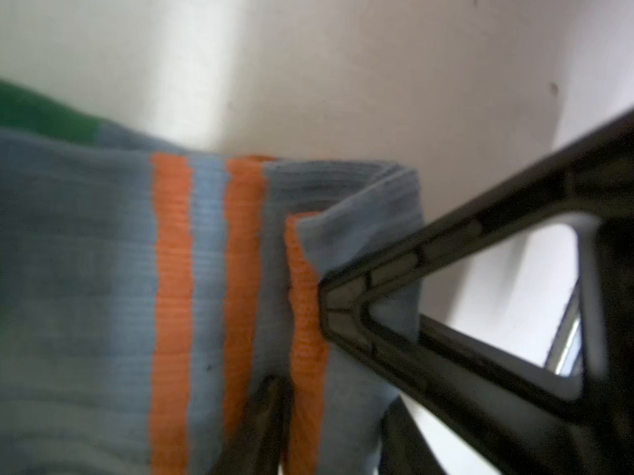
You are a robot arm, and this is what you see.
Need depth of the light blue sock at (73, 266) from the camera.
7.4 centimeters
distance from the light blue sock at (73, 266) to the spot at pixel (318, 339)?
6.6 centimeters
What's the length of the vector from the spot at pixel (437, 445) to the spot at pixel (40, 3)?
19.2 centimeters
Which of the spot at pixel (198, 57) and the spot at pixel (437, 445) is at the greater distance from the camera?
the spot at pixel (437, 445)
